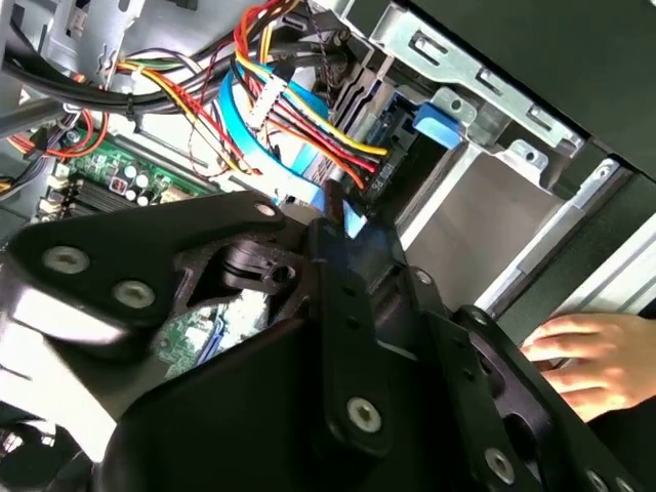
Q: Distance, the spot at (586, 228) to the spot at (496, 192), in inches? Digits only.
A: 3
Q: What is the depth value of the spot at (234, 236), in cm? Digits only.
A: 10
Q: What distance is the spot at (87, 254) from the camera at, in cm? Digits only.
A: 7
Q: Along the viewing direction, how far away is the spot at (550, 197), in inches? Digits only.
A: 7
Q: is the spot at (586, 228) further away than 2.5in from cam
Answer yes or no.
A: Yes.
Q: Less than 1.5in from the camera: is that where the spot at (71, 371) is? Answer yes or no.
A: No.
